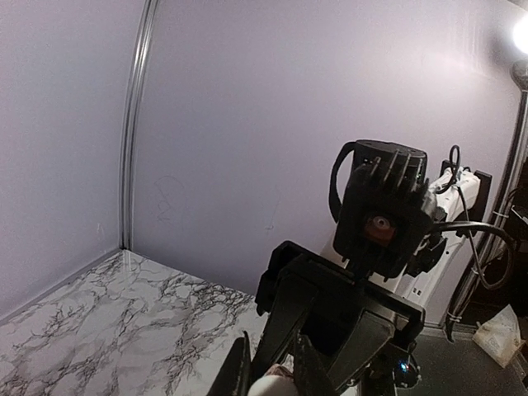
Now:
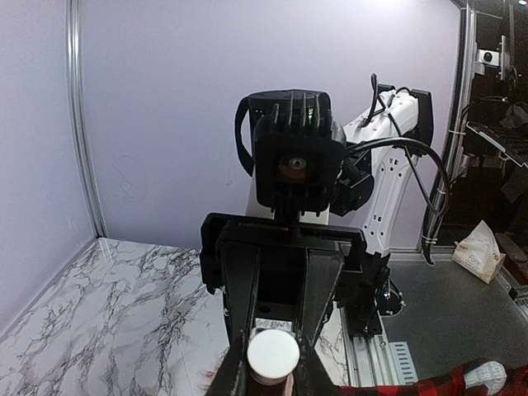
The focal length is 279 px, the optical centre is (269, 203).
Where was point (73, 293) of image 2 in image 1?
[86, 298]
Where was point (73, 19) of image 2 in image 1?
[146, 27]
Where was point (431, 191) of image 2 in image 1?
[464, 271]
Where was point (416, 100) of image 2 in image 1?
[479, 180]
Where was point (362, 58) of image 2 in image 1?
[424, 128]
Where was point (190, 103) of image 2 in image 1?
[248, 140]
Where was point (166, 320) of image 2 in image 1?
[179, 352]
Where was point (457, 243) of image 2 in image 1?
[479, 324]
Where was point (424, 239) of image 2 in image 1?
[449, 316]
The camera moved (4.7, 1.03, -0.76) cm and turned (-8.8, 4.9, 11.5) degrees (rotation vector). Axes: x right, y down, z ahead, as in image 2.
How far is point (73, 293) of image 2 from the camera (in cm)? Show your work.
In image 1: (86, 298)
Lens distortion: too large to triangulate
Depth ≈ 53.1 cm
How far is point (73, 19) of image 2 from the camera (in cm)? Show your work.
In image 1: (146, 27)
Lens distortion: too large to triangulate
Depth ≈ 52.4 cm
